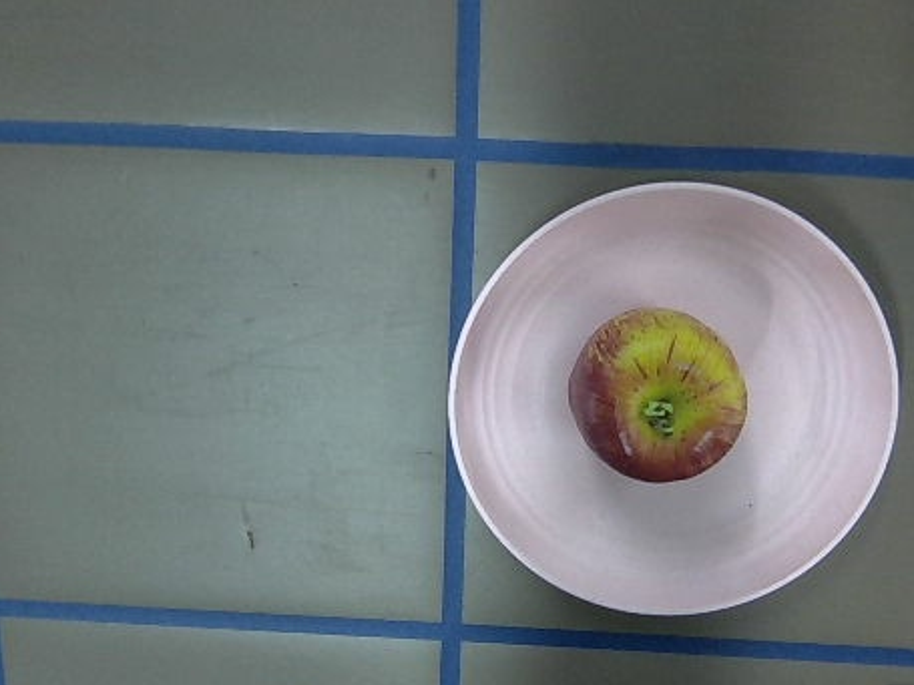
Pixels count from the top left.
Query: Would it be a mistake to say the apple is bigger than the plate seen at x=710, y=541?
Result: yes
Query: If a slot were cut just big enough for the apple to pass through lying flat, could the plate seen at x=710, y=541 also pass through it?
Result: no
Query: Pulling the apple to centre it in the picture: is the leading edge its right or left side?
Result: left
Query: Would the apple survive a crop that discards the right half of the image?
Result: no
